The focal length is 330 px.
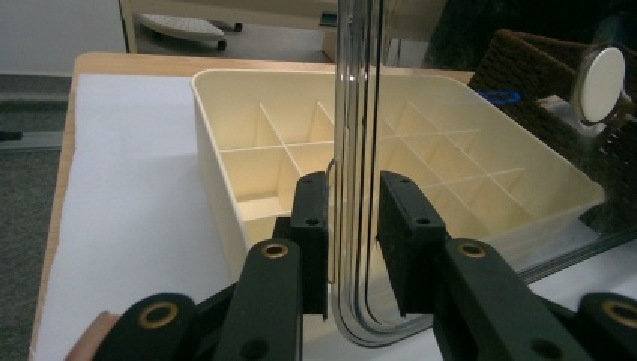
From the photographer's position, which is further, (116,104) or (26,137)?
(26,137)

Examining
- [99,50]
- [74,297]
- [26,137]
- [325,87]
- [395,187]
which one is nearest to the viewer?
[395,187]

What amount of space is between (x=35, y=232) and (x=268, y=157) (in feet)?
2.96

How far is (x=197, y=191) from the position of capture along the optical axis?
0.854 feet

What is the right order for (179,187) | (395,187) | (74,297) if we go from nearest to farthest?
(395,187)
(74,297)
(179,187)

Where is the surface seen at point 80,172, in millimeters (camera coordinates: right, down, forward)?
(-182, -7, 248)

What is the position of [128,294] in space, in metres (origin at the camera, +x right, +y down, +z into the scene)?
(-0.112, 0.067, 0.191)

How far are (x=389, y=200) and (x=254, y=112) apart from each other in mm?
221

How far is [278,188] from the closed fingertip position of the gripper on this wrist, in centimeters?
15.9

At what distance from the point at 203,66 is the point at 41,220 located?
2.429ft

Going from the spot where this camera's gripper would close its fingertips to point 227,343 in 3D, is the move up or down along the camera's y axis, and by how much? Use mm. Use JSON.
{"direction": "down", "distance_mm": 16}

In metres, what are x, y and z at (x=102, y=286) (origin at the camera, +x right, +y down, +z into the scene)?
(-0.127, 0.062, 0.190)

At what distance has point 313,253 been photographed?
0.256 feet

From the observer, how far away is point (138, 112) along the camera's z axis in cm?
31.7

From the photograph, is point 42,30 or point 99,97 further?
point 42,30

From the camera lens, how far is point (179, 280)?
204 mm

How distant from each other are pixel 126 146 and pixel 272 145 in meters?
0.13

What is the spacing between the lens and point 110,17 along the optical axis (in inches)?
44.54

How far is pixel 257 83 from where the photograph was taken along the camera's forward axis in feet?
0.89

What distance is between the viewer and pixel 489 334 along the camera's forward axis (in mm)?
50

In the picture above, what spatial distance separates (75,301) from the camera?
181 millimetres

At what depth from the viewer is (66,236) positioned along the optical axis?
0.681 ft

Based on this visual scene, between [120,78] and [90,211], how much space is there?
0.19 meters

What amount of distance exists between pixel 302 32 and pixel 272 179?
229.0cm

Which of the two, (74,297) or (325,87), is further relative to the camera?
(325,87)

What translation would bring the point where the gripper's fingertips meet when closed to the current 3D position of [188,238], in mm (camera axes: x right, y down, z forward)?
(-101, 33, 114)

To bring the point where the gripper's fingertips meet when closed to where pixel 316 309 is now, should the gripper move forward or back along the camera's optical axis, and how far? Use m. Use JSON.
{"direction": "back", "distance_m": 0.032}
